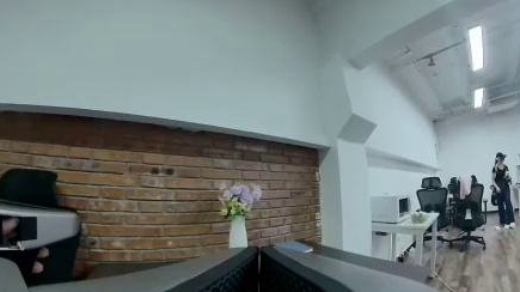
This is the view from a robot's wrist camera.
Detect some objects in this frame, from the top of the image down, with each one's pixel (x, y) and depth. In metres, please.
- white microwave: [392, 208], 1.396 m
- white table: [405, 226], 1.241 m
- white vase: [238, 227], 0.828 m

